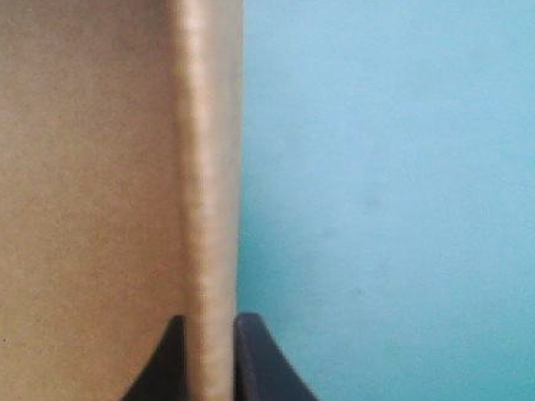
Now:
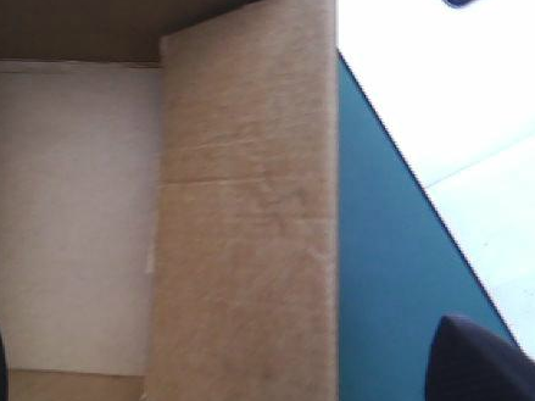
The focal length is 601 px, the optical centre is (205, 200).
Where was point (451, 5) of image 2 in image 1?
out of view
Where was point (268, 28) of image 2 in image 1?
out of view
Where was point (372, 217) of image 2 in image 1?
out of view
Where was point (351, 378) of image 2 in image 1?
out of view
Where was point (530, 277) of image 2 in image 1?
out of view
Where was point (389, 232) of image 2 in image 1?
out of view
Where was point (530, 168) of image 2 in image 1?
out of view
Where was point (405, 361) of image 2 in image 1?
out of view
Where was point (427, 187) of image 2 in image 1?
out of view
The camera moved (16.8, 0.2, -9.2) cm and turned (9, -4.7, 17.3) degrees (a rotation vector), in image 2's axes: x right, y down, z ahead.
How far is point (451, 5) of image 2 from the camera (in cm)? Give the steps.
Match in image 1: out of view, so can't triangulate
Depth by eye ≈ 34.8 cm
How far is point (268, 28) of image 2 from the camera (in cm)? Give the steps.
Match in image 1: out of view, so can't triangulate
Depth by eye ≈ 25.0 cm
